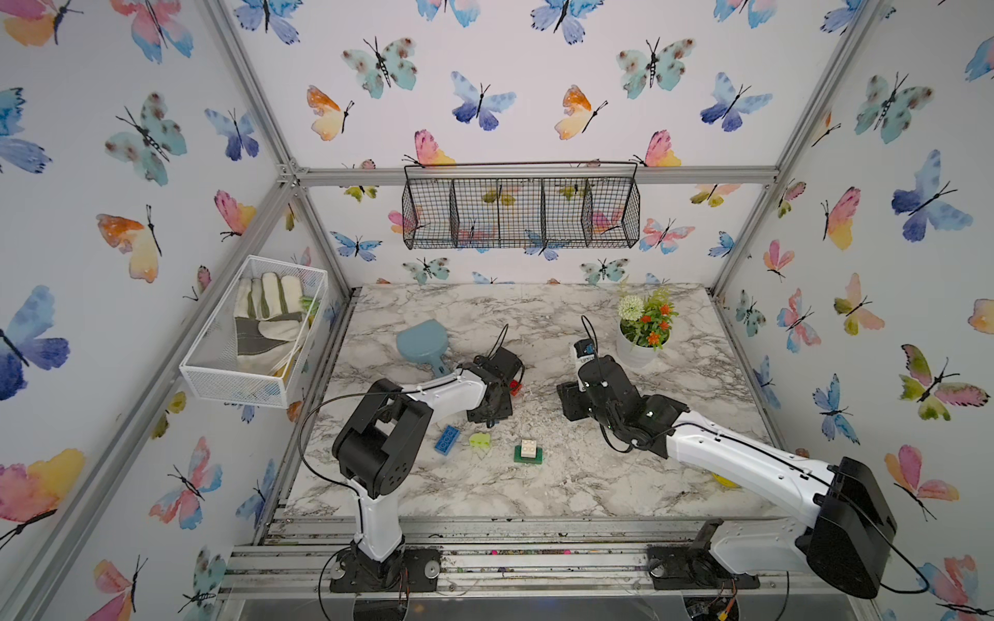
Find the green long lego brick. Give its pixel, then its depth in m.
(537, 459), 0.881 m
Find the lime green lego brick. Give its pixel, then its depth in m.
(478, 439), 0.900 m
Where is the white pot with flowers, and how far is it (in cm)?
(644, 328), 96.2 cm
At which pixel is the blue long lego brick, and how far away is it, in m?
(446, 441), 0.907 m
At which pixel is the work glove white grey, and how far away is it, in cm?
(268, 310), 78.5 cm
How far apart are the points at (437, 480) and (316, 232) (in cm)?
73.0
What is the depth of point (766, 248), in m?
1.031
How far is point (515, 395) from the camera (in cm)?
99.6
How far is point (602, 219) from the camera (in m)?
1.028
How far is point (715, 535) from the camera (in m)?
0.656
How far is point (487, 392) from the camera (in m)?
0.712
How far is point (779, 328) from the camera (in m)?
0.987
